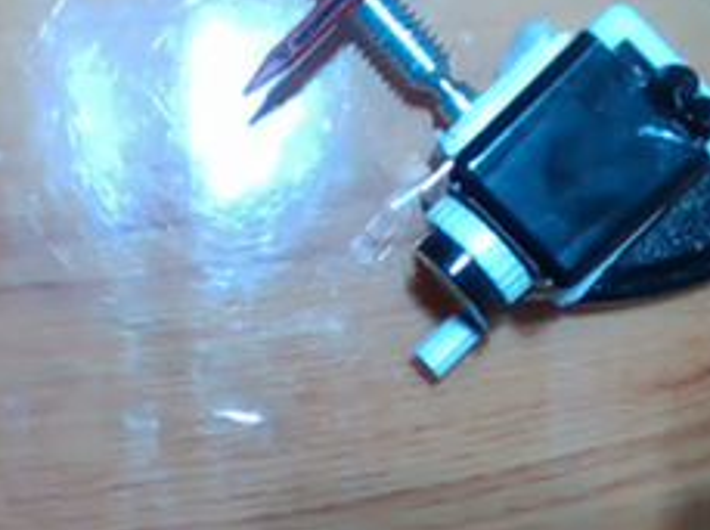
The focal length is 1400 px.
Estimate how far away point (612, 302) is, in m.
0.425
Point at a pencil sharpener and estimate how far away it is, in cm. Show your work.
Location: (603, 128)
Opposite edges: (440, 280), (667, 47)
Apparent size = √((667 − 440)² + (280 − 47)²) = 325 px
Real size ≈ 7.7 cm
Depth = focal length × real size ÷ apparent size = 1400 × 7.7 ÷ 325 = 33.2 cm
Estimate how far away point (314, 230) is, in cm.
42.7
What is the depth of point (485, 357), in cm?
42.7
